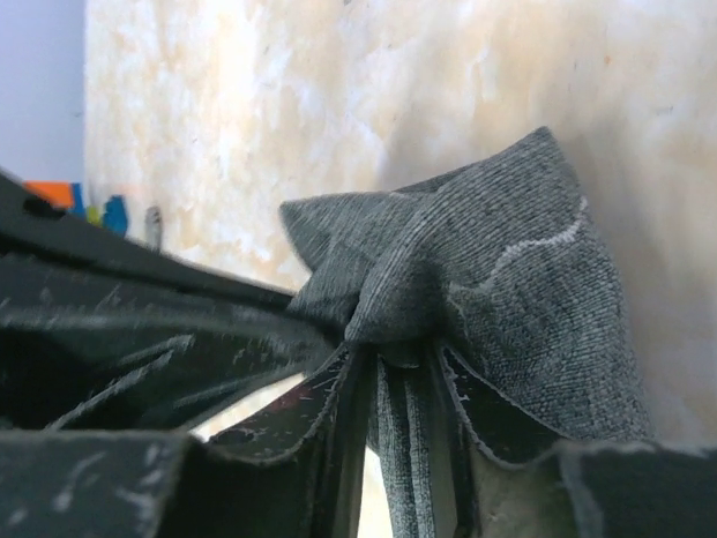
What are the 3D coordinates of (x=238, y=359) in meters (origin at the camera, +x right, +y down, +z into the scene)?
(-0.031, 0.024, 0.134)

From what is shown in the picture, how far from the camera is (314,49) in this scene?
0.205m

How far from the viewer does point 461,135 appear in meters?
0.146

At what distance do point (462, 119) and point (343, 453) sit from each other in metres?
0.100

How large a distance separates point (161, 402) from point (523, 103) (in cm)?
12.8

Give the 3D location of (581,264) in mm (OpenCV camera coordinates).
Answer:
(50, -1, 108)

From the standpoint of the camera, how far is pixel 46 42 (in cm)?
55.8

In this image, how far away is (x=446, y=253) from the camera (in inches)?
4.47

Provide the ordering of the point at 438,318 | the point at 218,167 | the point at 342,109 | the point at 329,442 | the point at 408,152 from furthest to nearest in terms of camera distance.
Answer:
the point at 218,167 → the point at 342,109 → the point at 408,152 → the point at 438,318 → the point at 329,442

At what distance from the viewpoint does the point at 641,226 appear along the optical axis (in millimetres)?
105

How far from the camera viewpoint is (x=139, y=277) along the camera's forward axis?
0.426 ft

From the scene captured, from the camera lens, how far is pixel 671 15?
0.318 ft

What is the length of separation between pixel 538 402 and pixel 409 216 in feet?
0.178

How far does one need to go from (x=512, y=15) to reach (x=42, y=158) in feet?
2.059

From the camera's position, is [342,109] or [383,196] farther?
[342,109]

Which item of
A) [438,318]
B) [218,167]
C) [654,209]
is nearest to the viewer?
[654,209]

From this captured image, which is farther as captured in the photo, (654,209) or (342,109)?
(342,109)

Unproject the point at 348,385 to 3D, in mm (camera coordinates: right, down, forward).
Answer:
(-2, 23, 101)

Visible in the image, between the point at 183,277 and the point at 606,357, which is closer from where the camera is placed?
the point at 606,357

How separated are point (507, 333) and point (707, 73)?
0.068 meters

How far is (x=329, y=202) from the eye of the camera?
0.141 meters

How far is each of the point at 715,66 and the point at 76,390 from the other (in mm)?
169

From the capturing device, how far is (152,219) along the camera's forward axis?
39.2 cm
